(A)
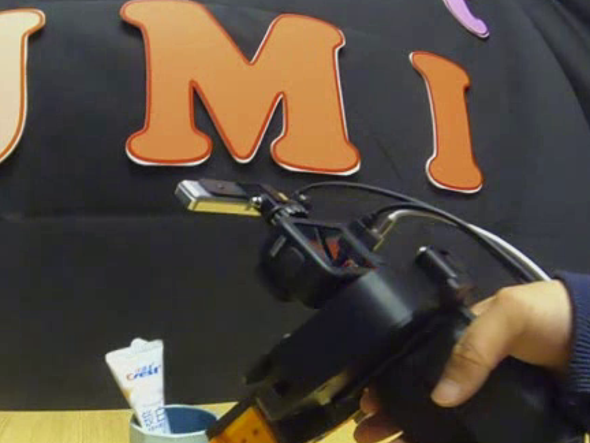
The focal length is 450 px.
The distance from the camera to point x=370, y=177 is 77.3 cm.
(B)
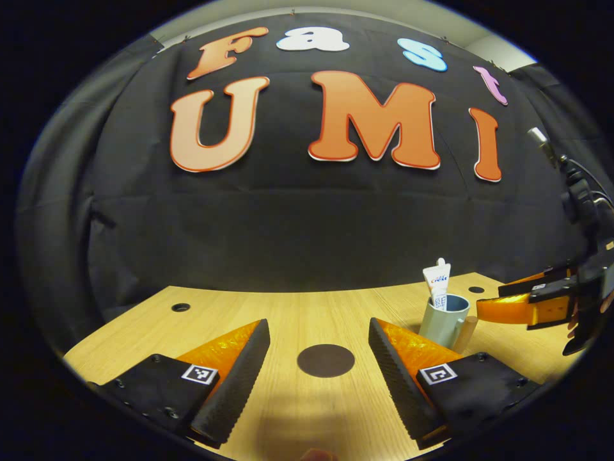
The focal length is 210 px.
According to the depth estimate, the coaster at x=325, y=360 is 30.2 cm from the camera.
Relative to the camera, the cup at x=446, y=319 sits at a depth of 24.3 cm.
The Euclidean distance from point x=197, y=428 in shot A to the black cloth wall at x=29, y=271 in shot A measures 36.7 cm.
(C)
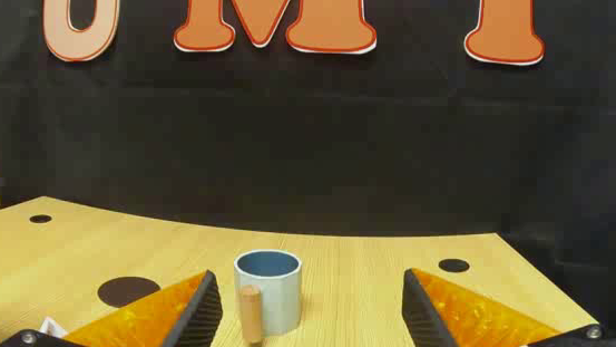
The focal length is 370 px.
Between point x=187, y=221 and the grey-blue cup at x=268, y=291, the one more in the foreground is the grey-blue cup at x=268, y=291.
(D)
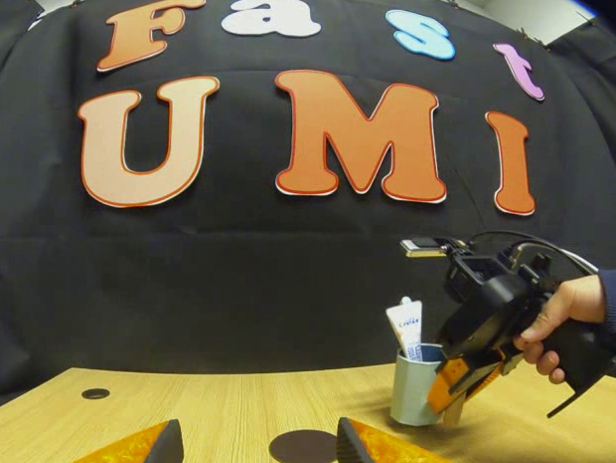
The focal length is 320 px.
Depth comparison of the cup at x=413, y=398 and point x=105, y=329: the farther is point x=105, y=329.
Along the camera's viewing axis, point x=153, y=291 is 58.5 cm out.
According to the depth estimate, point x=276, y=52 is 66.0 cm from the camera.
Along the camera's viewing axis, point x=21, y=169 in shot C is 72.1 cm out.
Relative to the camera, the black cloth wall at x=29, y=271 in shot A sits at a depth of 53.3 cm.
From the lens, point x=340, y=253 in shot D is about 65.6 cm away.
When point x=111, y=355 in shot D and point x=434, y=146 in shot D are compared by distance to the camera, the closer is point x=111, y=355 in shot D.
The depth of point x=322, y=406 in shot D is 48.3 cm.
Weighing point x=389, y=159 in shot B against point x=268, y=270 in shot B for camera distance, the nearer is point x=389, y=159 in shot B.
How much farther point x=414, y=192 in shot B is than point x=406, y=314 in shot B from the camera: 7.8 cm.
